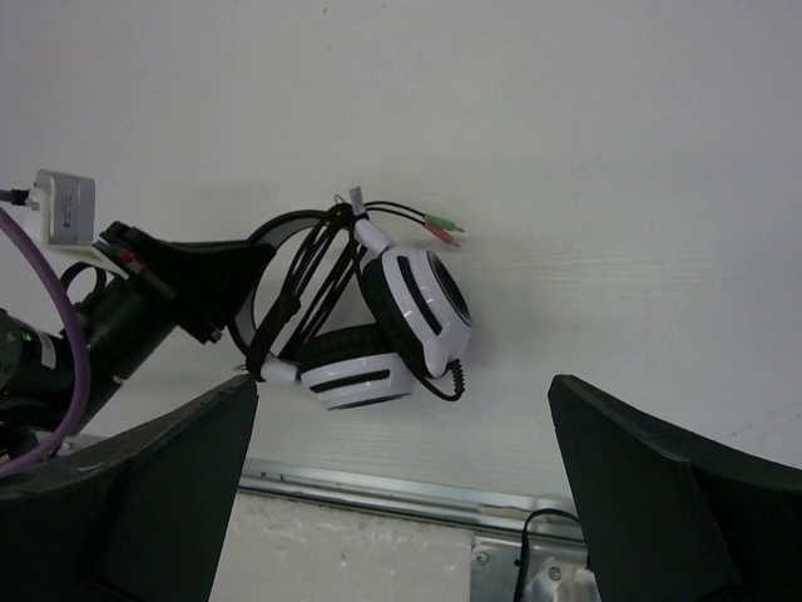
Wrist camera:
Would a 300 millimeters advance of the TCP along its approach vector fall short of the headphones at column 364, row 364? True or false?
false

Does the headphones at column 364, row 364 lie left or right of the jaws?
left

